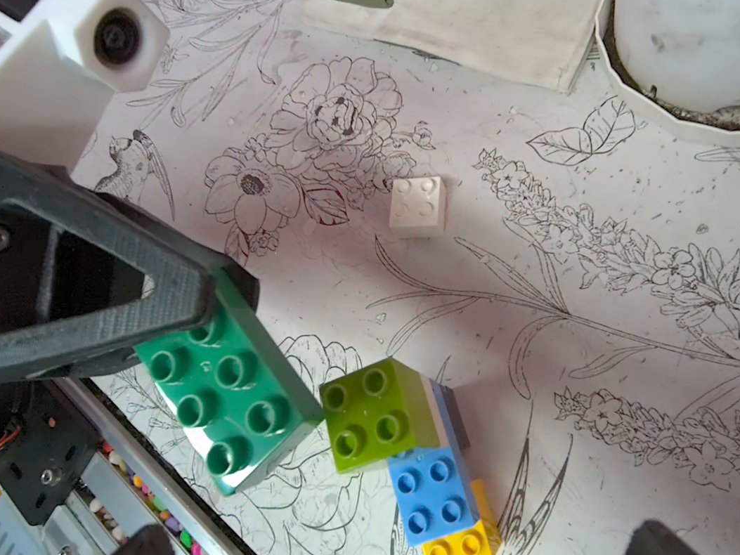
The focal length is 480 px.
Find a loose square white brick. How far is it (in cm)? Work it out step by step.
Pixel: (419, 205)
Opposite edges: (417, 238), (419, 177)
Span in the image = sqrt((419 - 417)^2 + (238 - 177)^2) = 61 px
Physical span ≈ 3.7 cm
Distance = focal length * physical span / span in the image = 480 * 3.7 / 61 = 29.1 cm
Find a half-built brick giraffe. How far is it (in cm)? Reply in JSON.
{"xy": [371, 416], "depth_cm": 17.3}
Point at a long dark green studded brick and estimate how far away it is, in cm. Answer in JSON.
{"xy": [231, 409], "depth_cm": 13.7}
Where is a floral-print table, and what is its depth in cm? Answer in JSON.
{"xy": [684, 380], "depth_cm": 24.8}
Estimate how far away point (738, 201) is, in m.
0.26
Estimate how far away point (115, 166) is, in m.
0.43
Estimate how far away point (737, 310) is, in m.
0.25
